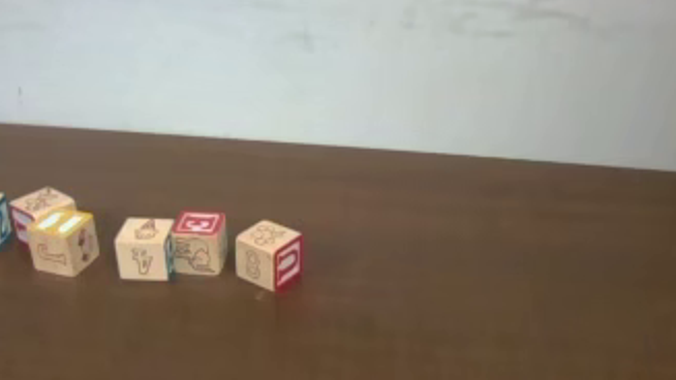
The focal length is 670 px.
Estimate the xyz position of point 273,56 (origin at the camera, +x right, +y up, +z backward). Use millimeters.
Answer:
(-56, 117, -603)

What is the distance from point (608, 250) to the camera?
19.08 inches

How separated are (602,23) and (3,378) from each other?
0.506m

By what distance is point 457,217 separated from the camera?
51.9cm

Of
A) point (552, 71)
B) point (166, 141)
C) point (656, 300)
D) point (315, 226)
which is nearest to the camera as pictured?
point (656, 300)

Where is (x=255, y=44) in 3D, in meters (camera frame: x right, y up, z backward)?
(-0.072, 0.127, -0.600)

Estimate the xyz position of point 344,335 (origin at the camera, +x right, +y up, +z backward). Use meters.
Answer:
(0.004, -0.085, -0.387)

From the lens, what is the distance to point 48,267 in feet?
1.424

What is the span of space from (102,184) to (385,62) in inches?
10.22

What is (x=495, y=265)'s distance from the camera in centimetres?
46.2

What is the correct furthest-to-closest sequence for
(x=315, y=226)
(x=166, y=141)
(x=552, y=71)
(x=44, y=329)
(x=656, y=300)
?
(x=166, y=141) → (x=552, y=71) → (x=315, y=226) → (x=656, y=300) → (x=44, y=329)

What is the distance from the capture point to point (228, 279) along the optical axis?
1.432 feet

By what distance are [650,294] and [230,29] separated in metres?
0.400

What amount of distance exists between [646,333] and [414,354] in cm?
14.6

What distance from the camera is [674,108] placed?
585 millimetres

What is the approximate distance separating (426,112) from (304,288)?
249mm

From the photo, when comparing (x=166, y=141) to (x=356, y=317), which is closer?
(x=356, y=317)

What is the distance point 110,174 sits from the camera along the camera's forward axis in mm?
565

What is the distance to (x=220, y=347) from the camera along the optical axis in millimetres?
375

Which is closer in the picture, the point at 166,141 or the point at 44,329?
the point at 44,329

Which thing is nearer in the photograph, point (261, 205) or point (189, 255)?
point (189, 255)

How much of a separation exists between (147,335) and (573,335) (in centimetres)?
25.0

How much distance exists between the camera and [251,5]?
0.585 meters
